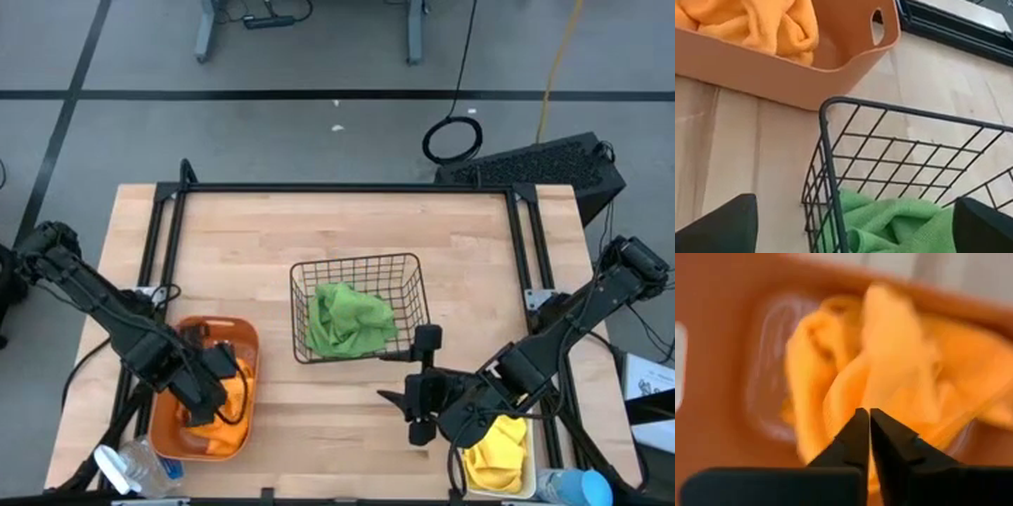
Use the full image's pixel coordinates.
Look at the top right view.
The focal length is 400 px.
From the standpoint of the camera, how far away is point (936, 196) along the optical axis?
1.505ft

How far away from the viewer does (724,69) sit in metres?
0.39

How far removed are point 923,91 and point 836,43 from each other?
0.474ft

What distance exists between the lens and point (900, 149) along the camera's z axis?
0.48 m

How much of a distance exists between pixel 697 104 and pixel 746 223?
1.095ft

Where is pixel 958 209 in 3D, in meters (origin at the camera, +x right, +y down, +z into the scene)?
(0.029, 0.021, 0.104)

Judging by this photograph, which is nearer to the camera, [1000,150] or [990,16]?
[1000,150]

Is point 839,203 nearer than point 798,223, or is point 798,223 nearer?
point 839,203

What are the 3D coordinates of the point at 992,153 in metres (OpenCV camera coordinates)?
(0.201, 0.038, 0.553)

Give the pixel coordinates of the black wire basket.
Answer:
(917, 151)

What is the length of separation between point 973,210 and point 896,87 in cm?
46.5

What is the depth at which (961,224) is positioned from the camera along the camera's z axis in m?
0.10

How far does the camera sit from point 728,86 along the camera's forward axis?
16.28 inches

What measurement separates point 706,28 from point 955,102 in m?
0.37

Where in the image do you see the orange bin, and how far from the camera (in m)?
(746, 65), 0.383 m

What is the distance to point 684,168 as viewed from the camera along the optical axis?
1.134 ft

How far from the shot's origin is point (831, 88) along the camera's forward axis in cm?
41.5

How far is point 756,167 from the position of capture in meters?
0.38

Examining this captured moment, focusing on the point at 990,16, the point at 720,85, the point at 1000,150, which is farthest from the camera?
the point at 990,16
